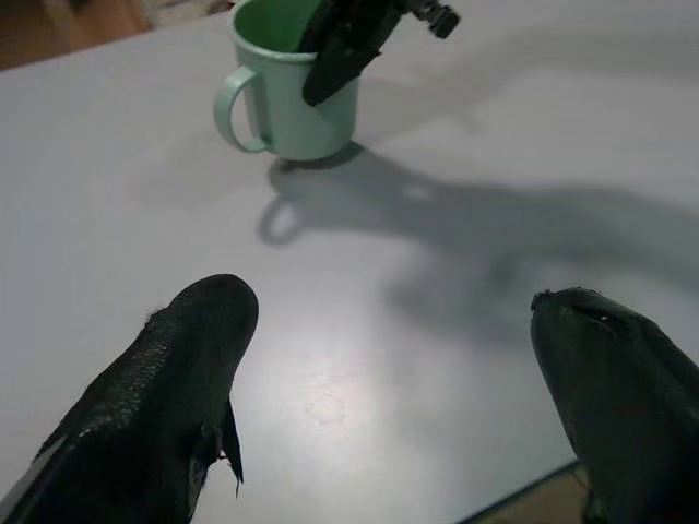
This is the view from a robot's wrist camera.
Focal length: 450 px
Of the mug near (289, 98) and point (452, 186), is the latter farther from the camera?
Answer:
yes
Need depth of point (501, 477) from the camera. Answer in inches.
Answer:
Somewhere near 8.0 in.
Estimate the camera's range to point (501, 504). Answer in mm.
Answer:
It's 198 mm away.
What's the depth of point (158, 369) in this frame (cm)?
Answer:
Depth: 6.4 cm.
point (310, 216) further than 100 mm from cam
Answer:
yes
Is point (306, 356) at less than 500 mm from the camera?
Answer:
yes
